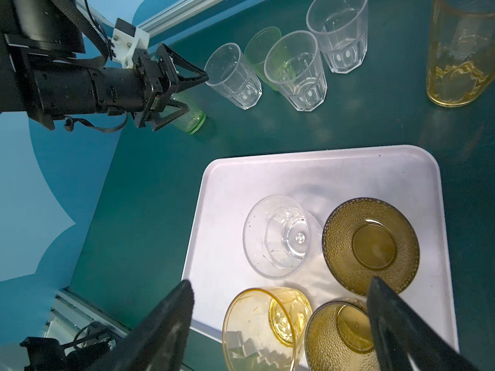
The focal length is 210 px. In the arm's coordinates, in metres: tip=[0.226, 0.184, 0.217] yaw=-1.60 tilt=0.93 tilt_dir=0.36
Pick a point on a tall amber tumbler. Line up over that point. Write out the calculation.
Tall amber tumbler: pixel (479, 32)
Going straight down, the gripper lands at: (347, 275)
Offset right in the picture ~ 0.145 m
Offset up in the picture ~ 0.179 m
Picture right, in the arm's axes = (cos(yaw), sin(yaw)) = (cos(-1.60), sin(-1.60)) = (-0.029, -1.000)
Picture up, in the arm's axes = (-sin(yaw), cos(yaw)) = (1.000, -0.029)
Move = offset right * picture right + offset up * picture up = 0.145 * (-0.029, -1.000) + 0.179 * (1.000, -0.029) = (0.175, -0.150) m
New position = tip + move = (0.226, 0.184) + (0.175, -0.150) = (0.401, 0.034) m
Distance to move = sqrt(0.175**2 + (-0.150)**2) = 0.230 m
Lined up to begin with (within 0.02 m)? 0.230 >= 0.02, so no
